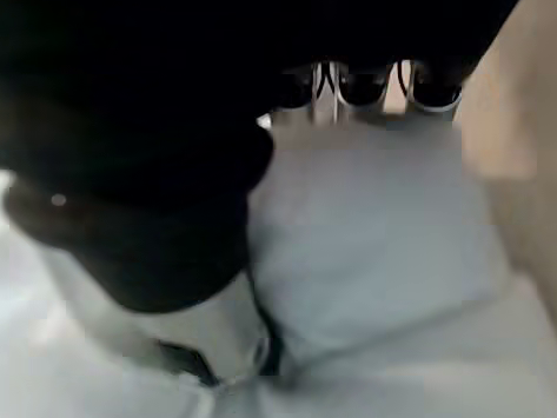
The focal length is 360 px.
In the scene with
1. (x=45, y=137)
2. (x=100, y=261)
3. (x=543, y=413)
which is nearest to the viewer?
(x=45, y=137)

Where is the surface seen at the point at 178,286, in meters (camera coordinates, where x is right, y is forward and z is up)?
(-0.026, 0.093, -0.020)

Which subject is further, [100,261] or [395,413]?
[395,413]

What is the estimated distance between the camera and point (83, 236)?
0.078 metres

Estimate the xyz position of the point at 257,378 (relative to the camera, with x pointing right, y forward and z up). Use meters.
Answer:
(-0.008, 0.142, -0.068)

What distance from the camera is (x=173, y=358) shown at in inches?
4.96

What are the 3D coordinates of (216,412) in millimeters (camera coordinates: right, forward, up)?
(-25, 146, -84)

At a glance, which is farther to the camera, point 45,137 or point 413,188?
point 413,188

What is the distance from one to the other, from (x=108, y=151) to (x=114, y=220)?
0.017 m

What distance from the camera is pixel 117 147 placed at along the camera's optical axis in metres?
0.065

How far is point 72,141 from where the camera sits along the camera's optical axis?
64mm

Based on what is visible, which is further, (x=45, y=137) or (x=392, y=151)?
(x=392, y=151)

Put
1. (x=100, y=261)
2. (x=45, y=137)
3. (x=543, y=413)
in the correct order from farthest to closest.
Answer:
(x=543, y=413), (x=100, y=261), (x=45, y=137)

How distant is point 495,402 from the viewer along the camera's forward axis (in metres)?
0.118

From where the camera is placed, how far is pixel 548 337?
0.126 meters

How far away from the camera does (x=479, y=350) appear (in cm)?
12.6

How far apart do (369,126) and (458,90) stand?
32mm

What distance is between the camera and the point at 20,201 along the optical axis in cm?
7.6

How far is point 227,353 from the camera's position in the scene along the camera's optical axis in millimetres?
118

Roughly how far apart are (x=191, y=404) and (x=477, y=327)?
0.381 feet

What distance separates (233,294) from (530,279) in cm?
17.1
